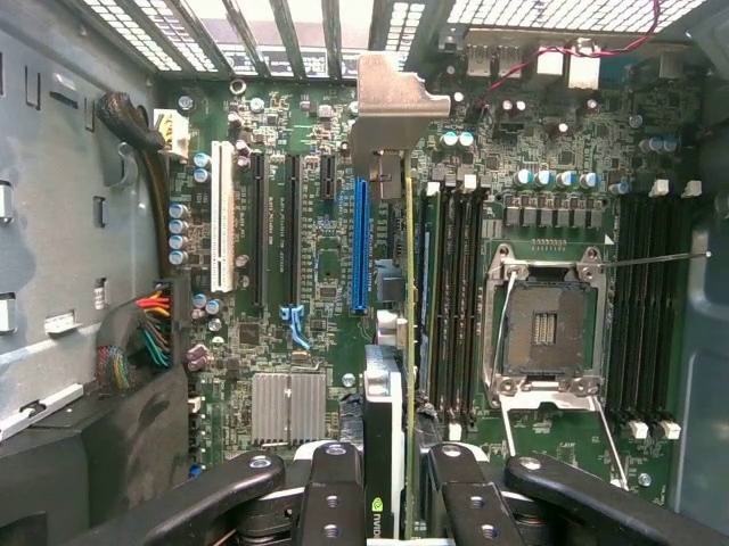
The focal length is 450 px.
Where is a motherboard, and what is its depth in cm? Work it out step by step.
Location: (542, 181)
Edges: (170, 255), (679, 288)
Size in the image = sqrt((679 - 170)^2 + (288 - 255)^2) = 510 px
True size: about 31.2 cm
Distance = focal length * true size / size in the image = 450 * 31.2 / 510 = 27.5 cm
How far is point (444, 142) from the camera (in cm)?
26.3
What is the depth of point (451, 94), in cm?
26.5
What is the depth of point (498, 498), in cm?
8.5
